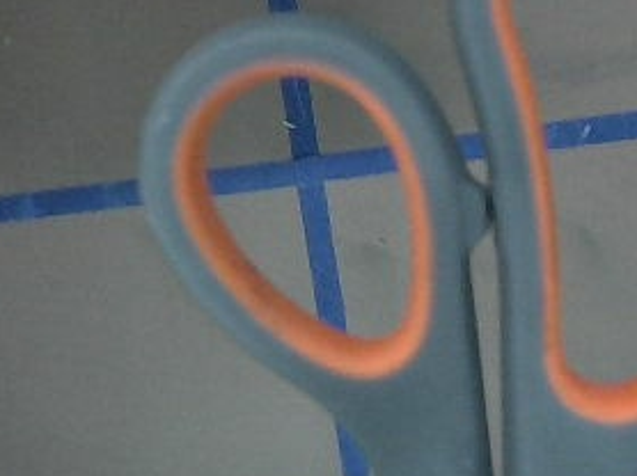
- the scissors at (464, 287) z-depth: 5.4 in
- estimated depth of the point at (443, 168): 5.4 in
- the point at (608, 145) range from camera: 14.5 in
